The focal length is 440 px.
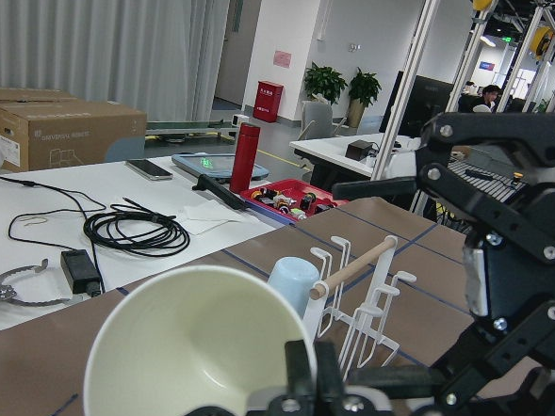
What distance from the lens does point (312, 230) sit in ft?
3.54

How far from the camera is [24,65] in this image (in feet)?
10.70

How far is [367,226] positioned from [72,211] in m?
0.75

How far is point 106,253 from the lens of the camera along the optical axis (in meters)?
0.92

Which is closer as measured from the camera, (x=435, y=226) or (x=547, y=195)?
(x=547, y=195)

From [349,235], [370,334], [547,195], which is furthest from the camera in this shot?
[349,235]

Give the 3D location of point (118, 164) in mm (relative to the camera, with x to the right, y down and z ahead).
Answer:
(-514, -141, 1420)

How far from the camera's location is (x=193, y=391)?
0.20 m

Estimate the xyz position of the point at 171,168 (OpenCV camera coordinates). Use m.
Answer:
(-0.359, -0.136, 1.494)

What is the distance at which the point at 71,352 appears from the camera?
54.9 centimetres

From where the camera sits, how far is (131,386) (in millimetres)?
185

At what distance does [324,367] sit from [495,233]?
0.339ft

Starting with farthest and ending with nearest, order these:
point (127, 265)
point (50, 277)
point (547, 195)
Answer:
point (127, 265), point (50, 277), point (547, 195)

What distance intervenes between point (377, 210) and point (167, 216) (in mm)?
618

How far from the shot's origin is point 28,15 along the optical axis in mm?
3171

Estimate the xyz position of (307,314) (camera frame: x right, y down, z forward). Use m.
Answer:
(0.034, 0.122, 0.499)

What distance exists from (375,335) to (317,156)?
1.59 metres

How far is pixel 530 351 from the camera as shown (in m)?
0.19

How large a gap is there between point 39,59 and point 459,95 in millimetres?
3055

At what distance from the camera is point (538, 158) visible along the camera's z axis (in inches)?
7.41

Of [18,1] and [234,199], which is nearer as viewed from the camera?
[234,199]

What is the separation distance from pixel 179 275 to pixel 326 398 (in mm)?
87
